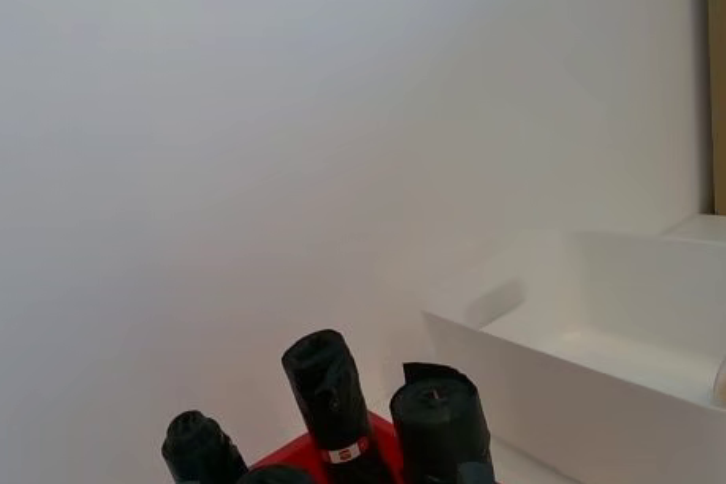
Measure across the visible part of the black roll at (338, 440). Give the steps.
True span ≈ 3.9 cm
Edge pixels: (318, 448), (371, 427)
Span in pixels = √((371 − 318)² + (448 − 427)²) = 57 px
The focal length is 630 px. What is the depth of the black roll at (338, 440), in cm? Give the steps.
Distance from the camera = focal length × true span / span in pixels = 630 × 3.9 / 57 = 43.1 cm
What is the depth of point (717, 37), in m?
0.741
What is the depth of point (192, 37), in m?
0.486
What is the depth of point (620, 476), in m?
0.405
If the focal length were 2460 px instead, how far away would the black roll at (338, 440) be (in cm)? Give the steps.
Distance from the camera = focal length × true span / span in pixels = 2460 × 3.9 / 57 = 168.3 cm
